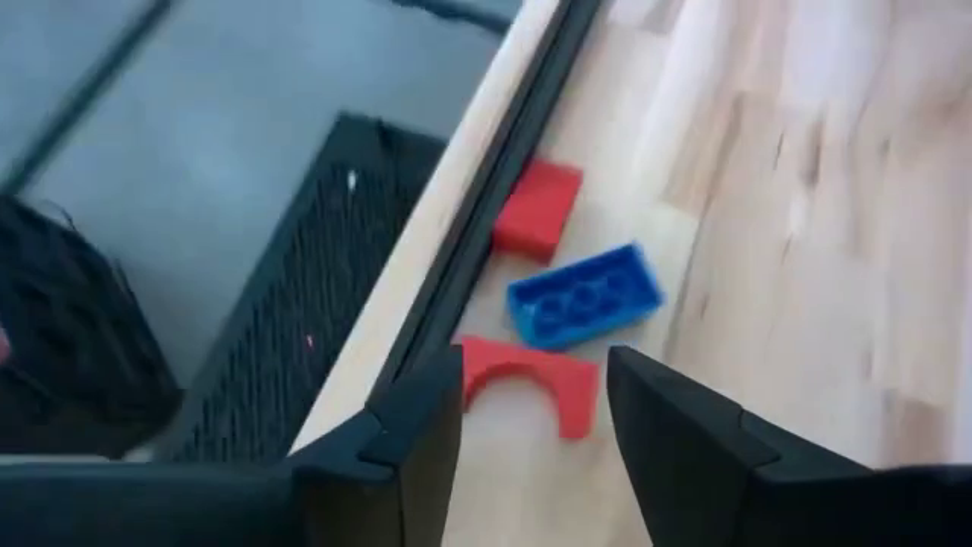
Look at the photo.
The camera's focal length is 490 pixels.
Operator: width of the red block at (536, 208)? (in cm) Answer in JSON.
Robot: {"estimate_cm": 3.0}
Operator: How distant is the desk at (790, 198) from the blue block at (585, 297)? (in cm) Answer in JSON.
Robot: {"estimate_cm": 13.4}
